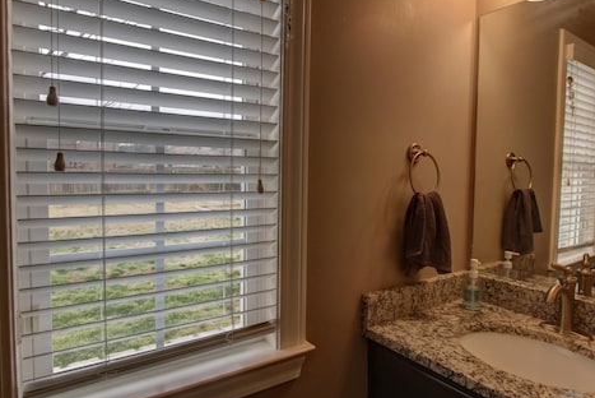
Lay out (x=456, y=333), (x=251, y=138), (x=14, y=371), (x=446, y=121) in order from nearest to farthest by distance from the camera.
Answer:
1. (x=14, y=371)
2. (x=251, y=138)
3. (x=456, y=333)
4. (x=446, y=121)

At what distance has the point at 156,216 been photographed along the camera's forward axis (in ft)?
2.84

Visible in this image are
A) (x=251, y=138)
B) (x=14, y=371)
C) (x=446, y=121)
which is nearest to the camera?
(x=14, y=371)

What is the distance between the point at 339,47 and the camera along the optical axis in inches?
43.7

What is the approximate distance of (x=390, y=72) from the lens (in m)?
1.22

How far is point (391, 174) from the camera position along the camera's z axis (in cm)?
125

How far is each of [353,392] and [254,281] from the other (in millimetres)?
563

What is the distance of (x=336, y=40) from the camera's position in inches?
43.4

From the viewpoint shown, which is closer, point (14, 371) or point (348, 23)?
point (14, 371)

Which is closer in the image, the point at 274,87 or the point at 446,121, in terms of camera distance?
the point at 274,87

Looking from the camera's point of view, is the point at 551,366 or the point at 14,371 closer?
the point at 14,371

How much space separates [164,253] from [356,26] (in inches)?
35.3

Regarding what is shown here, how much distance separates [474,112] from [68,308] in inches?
60.9

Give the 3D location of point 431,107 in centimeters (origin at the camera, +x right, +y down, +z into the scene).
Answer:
(52, -35, 134)

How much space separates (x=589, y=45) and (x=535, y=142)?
0.37 metres

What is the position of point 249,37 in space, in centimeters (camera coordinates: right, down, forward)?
(-13, -44, 96)

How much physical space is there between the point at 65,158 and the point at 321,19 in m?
0.79

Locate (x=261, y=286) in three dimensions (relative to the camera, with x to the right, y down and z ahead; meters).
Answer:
(-0.10, 0.26, 1.06)

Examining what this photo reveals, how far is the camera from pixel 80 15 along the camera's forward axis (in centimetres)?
77

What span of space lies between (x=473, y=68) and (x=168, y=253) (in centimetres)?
138

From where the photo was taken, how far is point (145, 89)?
0.85 meters

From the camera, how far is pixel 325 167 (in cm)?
111

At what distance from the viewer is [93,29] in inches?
30.8
